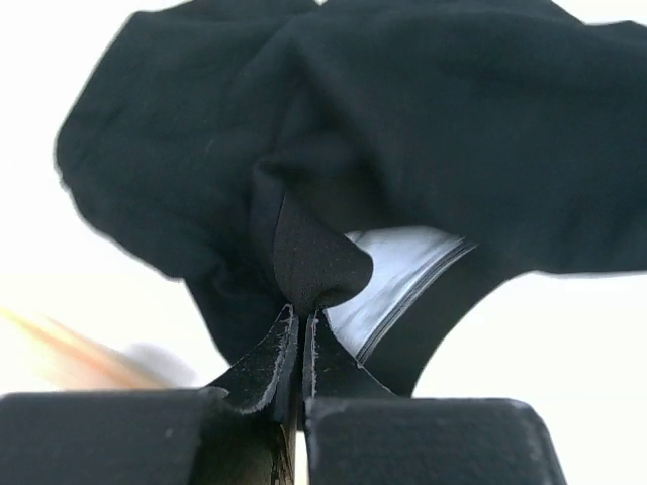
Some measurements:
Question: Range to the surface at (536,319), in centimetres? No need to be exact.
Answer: 26 centimetres

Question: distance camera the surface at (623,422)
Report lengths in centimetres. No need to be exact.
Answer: 29 centimetres

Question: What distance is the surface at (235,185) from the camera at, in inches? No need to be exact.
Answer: 7 inches

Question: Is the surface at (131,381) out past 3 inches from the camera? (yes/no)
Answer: yes

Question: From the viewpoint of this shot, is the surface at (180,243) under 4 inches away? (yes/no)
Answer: no

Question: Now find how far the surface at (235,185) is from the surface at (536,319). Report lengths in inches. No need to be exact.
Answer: 8 inches

